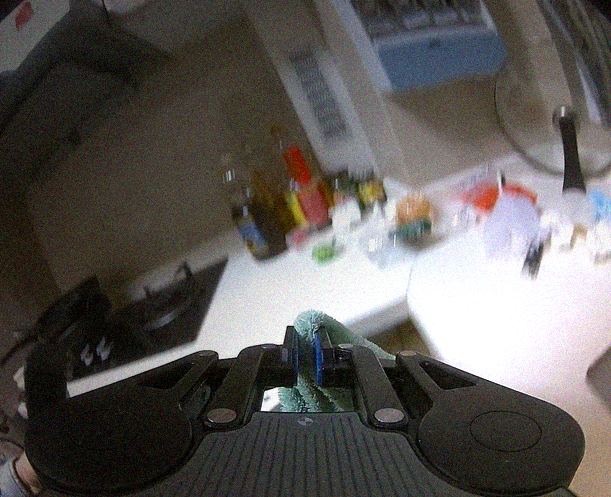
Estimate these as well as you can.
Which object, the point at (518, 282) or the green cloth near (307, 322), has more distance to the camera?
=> the point at (518, 282)
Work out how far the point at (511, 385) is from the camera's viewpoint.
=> 18.3 cm
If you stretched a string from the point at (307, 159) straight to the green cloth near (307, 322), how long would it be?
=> 62.0 cm
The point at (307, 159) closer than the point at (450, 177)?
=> no
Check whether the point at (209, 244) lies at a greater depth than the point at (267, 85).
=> yes
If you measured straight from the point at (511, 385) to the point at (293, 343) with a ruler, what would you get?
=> 21.8 cm
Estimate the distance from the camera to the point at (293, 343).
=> 10.8 cm
